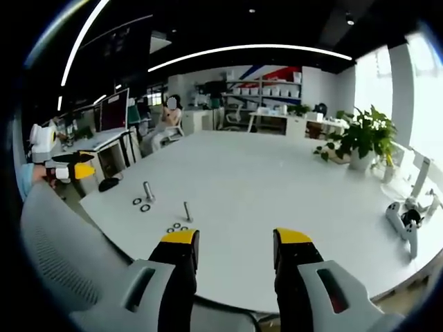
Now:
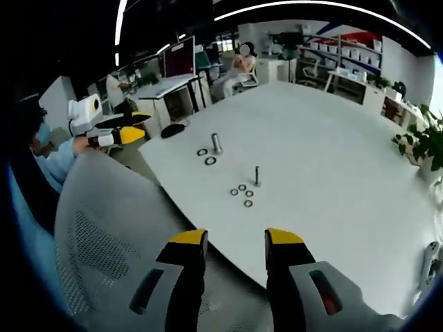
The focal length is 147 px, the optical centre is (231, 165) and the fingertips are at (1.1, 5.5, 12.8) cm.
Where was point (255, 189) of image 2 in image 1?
[188, 224]
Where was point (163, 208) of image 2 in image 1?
[110, 252]
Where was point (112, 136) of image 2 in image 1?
[67, 170]
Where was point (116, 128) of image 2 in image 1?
[71, 163]
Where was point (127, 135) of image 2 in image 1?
[80, 170]
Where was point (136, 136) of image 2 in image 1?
[88, 173]
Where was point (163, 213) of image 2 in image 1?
[110, 256]
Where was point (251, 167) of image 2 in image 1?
[181, 205]
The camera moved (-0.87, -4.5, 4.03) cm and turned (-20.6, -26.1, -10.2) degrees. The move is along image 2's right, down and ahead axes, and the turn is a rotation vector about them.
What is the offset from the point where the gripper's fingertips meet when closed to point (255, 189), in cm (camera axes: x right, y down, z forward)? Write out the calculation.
In image 1: (188, 224)
Lens distortion: too large to triangulate
Estimated depth ≈ 33.7 cm
Right of the camera = (x - centre x) · depth / focal length = (255 - 231) · 33.7 / 147 = 5.5 cm
Down from the camera = (y - centre y) · depth / focal length = (189 - 165) · 33.7 / 147 = 5.5 cm
From the fingertips = (right, down, depth) - fingertips = (5.5, 5.5, 33.7) - (1.1, 5.5, 12.8) = (4.4, 0.0, 20.9) cm
Between the fingers? no
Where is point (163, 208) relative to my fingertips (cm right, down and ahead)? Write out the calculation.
In image 1: (110, 252)
Lens distortion: too large to triangulate
Estimated depth ≈ 32.1 cm
Right of the camera ≈ -16.5 cm
Down from the camera ≈ 10.7 cm
From the fingertips = (right, down, depth) - fingertips = (-16.5, 10.7, 32.1) - (1.1, 5.5, 12.8) = (-17.6, 5.2, 19.3) cm
Between the fingers? no
